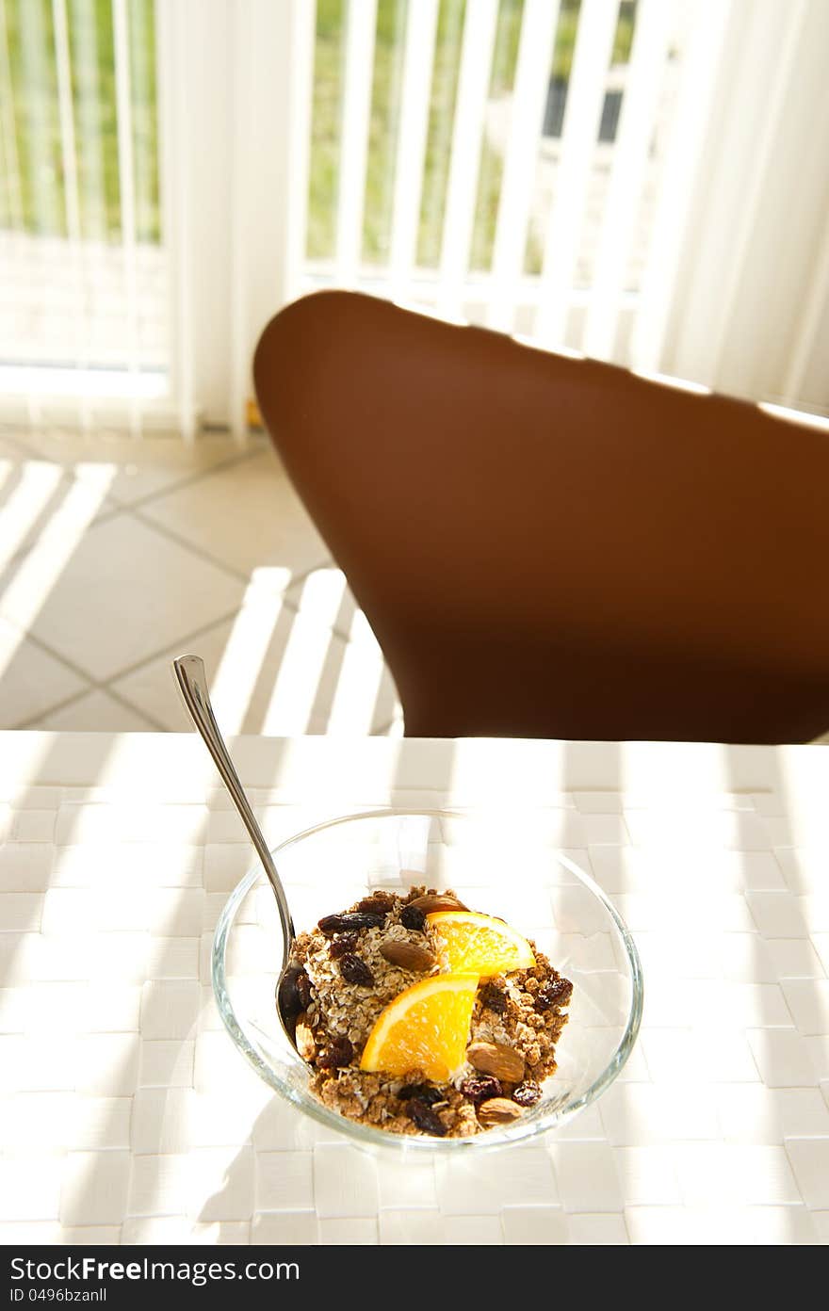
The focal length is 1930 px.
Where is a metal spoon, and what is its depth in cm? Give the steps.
Pixel: (231, 782)
Edge pixels: (186, 655), (294, 1039)
Span in the image = √((294 - 186)² + (1039 - 655)²) = 399 px
Real span ≈ 16.6 cm
Distance from the camera = focal length · real span / span in the image = 1930 · 16.6 / 399 = 80.3 cm
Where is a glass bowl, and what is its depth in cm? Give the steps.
Pixel: (484, 883)
Edge pixels: (220, 919), (638, 970)
Span in the image = √((638 - 220)² + (970 - 919)²) = 421 px
Real span ≈ 17.3 cm
Distance from the camera = focal length · real span / span in the image = 1930 · 17.3 / 421 = 79.3 cm
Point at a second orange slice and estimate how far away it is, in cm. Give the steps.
Pixel: (424, 1028)
Edge pixels: (375, 1070), (477, 980)
Span in the image = √((477 - 375)² + (1070 - 980)²) = 136 px
Real span ≈ 5.1 cm
Distance from the camera = focal length · real span / span in the image = 1930 · 5.1 / 136 = 72.4 cm
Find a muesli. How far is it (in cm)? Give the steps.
Pixel: (424, 1015)
Edge pixels: (290, 970), (555, 1060)
Span in the image = √((555 - 290)² + (1060 - 970)²) = 280 px
Real span ≈ 10.7 cm
Distance from the camera = focal length · real span / span in the image = 1930 · 10.7 / 280 = 73.8 cm
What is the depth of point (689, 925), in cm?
83.8
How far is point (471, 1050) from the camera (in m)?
0.725
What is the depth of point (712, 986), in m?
0.810
